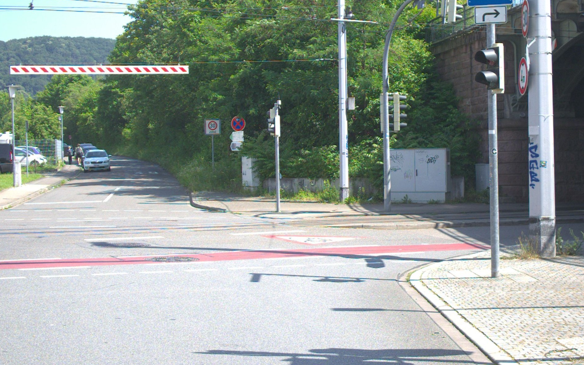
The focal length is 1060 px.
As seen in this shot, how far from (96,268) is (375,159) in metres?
21.7

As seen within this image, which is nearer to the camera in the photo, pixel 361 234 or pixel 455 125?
pixel 361 234

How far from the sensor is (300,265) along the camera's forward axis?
1600 centimetres

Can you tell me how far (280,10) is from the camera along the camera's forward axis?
41465mm

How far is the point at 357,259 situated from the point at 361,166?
62.2 feet

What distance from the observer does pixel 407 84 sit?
35579 millimetres

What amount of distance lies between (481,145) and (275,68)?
36.3ft

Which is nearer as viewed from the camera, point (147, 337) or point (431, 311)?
point (147, 337)

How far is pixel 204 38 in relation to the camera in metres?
48.7

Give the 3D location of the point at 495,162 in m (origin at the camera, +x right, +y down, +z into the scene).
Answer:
(6.75, -0.65, 35.11)

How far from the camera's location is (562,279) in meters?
13.5

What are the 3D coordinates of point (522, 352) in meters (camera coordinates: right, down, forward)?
(1.89, 1.38, 8.63)

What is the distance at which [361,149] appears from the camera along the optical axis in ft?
121

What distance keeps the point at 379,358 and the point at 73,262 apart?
8.39m

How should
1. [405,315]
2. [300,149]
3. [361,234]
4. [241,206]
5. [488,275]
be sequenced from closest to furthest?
[405,315] → [488,275] → [361,234] → [241,206] → [300,149]

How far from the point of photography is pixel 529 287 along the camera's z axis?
1297 centimetres

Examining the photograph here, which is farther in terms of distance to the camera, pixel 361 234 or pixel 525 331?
pixel 361 234

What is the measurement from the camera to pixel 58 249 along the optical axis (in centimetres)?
1791

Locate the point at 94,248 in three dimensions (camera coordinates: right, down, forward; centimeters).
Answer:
(-338, 113, 1810)

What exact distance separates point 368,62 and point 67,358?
28.6m

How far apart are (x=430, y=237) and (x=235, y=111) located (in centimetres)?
2172

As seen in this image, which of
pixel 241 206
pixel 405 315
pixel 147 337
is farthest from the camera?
pixel 241 206

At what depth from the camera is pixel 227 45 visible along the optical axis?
39.9 meters
